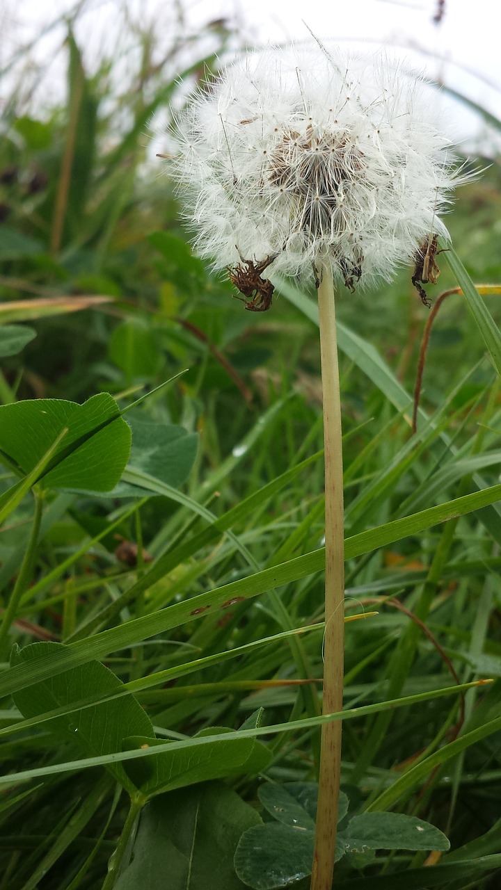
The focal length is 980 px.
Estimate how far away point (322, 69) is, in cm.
15.3
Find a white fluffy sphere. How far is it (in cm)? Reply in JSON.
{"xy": [311, 165], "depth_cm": 14.5}
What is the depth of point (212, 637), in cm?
17.7
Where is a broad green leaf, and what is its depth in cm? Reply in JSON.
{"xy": [84, 721], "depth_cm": 14.2}
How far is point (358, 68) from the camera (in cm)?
15.5
